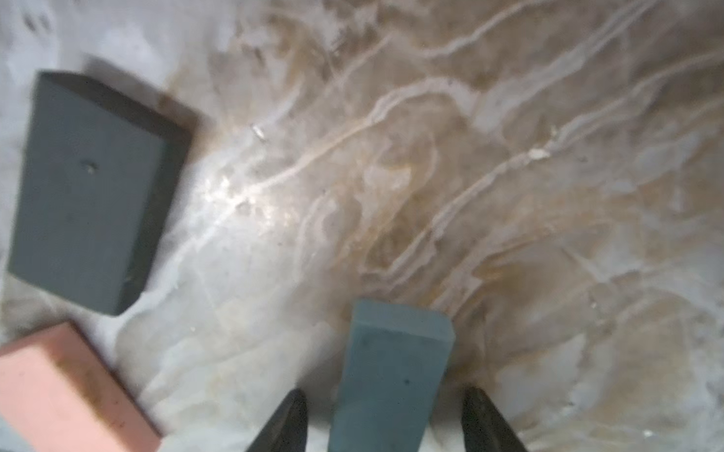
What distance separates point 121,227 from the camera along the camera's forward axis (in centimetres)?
7.3

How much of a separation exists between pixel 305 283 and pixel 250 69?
47mm

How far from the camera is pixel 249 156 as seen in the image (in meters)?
0.075

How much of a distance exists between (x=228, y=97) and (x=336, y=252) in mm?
39

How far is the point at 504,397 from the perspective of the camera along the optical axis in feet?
0.306

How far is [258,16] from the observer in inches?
2.57

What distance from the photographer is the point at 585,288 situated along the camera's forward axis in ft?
0.261

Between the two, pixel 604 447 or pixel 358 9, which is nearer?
pixel 358 9

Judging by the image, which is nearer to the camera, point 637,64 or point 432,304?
point 637,64

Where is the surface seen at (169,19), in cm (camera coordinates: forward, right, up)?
(6.7, -3.7, 3.8)

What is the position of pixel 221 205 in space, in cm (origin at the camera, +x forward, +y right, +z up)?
(8.0, -3.2, 0.5)

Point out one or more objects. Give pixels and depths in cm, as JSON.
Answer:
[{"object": "pink eraser", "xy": [62, 406], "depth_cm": 9.2}, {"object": "dark grey eraser", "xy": [85, 192], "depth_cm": 7.1}, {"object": "blue-grey eraser", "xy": [390, 384], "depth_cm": 8.2}]

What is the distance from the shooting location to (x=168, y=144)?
2.63 inches

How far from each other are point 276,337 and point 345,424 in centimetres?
2.8

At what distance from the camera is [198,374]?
0.098 meters

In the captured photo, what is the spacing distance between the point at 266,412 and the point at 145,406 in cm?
3.6

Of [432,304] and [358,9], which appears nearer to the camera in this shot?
[358,9]

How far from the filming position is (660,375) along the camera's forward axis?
87mm
